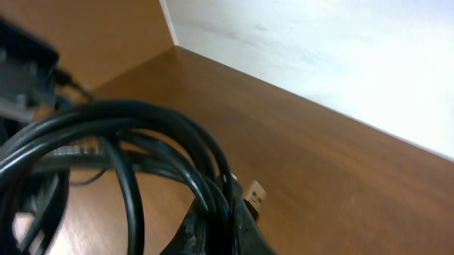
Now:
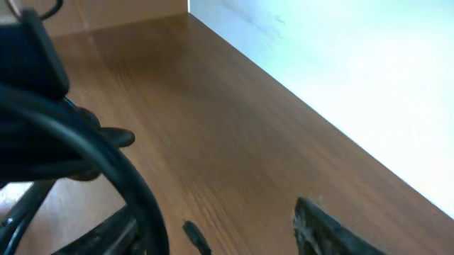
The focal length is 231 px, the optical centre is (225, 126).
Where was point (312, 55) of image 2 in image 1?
[303, 52]
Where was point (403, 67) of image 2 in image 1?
[402, 38]
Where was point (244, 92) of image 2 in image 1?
[246, 108]
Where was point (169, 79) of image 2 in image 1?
hidden
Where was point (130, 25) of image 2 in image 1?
[125, 74]
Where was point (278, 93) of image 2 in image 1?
[281, 99]
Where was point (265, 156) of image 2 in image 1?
[283, 169]
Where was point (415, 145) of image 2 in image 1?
[445, 116]
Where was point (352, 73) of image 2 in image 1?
[350, 58]
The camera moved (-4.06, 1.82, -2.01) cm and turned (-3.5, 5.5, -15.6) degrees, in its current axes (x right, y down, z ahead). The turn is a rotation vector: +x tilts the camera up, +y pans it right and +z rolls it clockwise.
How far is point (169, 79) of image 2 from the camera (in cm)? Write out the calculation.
In image 1: hidden, so can't triangulate
Depth by eye: about 69.1 cm
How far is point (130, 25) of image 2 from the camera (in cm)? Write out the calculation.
In image 1: (125, 74)
Lens distortion: small
Corrected for the turn = (125, 74) rotated by (3.5, -5.5, 15.6) degrees = (117, 26)
Shift in x = 117 - 130 = -13 px
Pixels from centre = 117 - 225 = -108 px
Depth = (focal length * move right - pixels from centre * move ahead) / shift = (231 * (-4.06) - (-108) * (-2.01)) / (-13) = (-937.86 - 217.08) / (-13) = -1154.94 / (-13) = 88.8 cm
